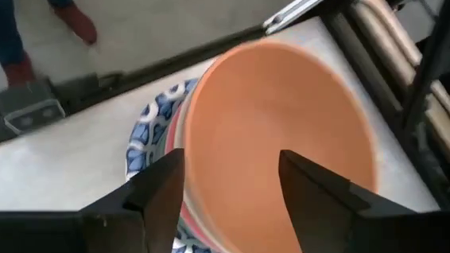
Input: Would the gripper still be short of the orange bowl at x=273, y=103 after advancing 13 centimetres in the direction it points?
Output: nope
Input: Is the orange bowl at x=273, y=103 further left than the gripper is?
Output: nope
